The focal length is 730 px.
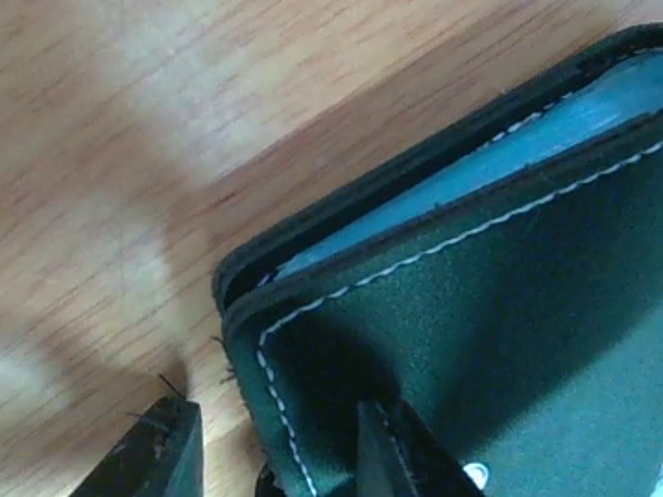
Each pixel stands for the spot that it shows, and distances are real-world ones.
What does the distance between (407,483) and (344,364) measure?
0.056ft

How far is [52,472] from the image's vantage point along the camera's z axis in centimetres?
9.1

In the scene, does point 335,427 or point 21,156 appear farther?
point 335,427

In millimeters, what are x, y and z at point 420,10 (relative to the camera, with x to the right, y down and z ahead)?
(10, -28, 83)

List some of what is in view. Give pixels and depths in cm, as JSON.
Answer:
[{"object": "card holder", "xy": [530, 335], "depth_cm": 10.1}, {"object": "pale blue card", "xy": [503, 157], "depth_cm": 9.2}]

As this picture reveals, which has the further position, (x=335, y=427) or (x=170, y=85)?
(x=335, y=427)

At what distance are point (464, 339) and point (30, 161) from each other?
2.22 inches

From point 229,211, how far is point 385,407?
1.23 inches

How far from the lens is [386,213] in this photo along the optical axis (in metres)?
0.090

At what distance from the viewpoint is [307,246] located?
0.088 metres

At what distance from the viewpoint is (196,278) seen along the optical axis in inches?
3.40

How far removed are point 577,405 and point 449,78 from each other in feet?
0.192

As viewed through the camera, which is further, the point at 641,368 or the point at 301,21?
the point at 641,368

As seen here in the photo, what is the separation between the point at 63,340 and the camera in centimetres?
8.1

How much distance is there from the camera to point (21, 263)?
72 millimetres

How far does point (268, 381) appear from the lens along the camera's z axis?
0.082 meters

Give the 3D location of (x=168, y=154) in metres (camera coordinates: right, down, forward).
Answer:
(-0.017, -0.010, 0.075)

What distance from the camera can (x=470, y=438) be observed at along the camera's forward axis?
0.108 metres
